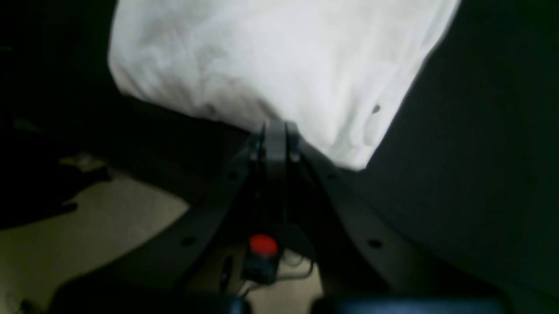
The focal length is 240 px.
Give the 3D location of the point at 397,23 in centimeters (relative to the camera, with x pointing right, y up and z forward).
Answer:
(8.2, 9.4, 16.7)

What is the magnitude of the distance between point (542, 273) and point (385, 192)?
0.122 metres

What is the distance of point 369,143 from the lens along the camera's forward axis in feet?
0.596

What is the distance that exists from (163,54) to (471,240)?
284 mm

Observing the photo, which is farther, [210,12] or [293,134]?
[210,12]

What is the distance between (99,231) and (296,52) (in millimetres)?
1355

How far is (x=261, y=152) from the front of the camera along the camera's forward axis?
9.6cm

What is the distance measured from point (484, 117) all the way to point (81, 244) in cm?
156.0

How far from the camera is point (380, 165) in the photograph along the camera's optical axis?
0.183m

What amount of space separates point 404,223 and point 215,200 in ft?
0.541

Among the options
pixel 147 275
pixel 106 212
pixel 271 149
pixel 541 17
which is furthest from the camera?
pixel 106 212

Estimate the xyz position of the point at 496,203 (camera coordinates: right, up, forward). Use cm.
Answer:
(15.4, -3.3, 16.9)

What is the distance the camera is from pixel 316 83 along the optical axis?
7.16 inches

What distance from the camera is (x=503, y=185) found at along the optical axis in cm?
16.7

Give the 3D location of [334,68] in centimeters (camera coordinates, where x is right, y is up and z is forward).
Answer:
(4.0, 6.6, 17.8)

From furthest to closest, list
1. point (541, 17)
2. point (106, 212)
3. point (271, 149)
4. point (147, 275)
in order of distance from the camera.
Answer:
1. point (106, 212)
2. point (541, 17)
3. point (271, 149)
4. point (147, 275)

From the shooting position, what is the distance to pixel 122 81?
0.215 metres

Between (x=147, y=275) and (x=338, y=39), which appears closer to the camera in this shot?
(x=147, y=275)

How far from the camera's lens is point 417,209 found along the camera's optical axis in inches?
7.11

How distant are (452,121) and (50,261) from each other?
1.756 m

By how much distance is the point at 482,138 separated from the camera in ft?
0.546

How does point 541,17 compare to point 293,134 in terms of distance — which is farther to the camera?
point 541,17

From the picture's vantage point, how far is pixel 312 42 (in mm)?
180
